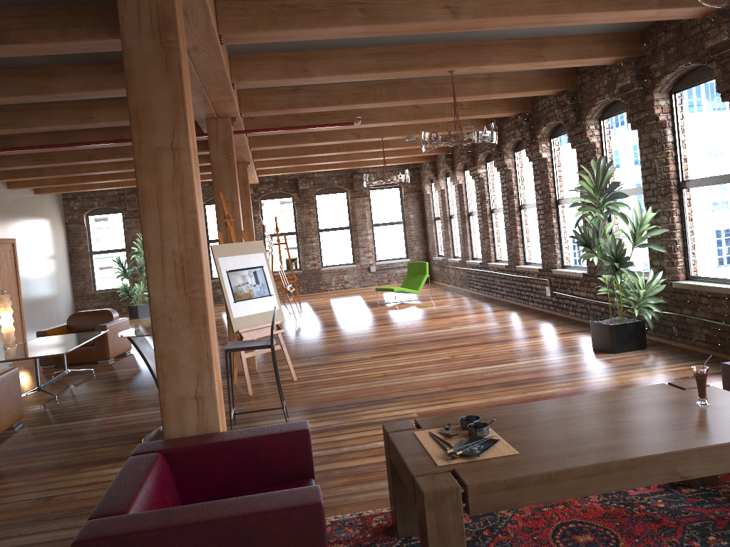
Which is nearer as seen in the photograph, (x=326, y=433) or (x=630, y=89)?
(x=326, y=433)

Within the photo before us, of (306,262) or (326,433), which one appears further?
(306,262)

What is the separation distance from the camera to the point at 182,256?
325 centimetres

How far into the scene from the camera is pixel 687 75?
6.38 metres

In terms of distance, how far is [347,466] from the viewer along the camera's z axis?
4.19 meters

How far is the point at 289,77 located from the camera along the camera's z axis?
624 centimetres

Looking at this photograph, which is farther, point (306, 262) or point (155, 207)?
point (306, 262)

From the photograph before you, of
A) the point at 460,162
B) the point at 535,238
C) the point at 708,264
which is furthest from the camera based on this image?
the point at 460,162

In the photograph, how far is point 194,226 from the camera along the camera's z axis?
3261 mm

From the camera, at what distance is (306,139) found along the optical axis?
34.9ft

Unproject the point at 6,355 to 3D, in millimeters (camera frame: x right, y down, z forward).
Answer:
(-4053, 1251, 7131)

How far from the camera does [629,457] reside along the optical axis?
2486 millimetres

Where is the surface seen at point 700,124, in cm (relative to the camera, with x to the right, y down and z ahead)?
(336, -120, 632)

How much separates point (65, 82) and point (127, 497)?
4.68 m

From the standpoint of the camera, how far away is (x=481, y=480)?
7.91 ft

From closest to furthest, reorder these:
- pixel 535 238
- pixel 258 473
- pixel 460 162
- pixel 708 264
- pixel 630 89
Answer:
pixel 258 473 < pixel 708 264 < pixel 630 89 < pixel 535 238 < pixel 460 162

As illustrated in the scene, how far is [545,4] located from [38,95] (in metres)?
4.64

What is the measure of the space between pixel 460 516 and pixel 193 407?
154cm

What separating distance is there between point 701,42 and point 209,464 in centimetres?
561

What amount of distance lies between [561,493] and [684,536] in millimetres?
886

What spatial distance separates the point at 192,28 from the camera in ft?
14.5

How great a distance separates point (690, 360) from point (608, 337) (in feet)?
2.78

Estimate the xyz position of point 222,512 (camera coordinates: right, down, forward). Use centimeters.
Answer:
(-51, 95, 225)
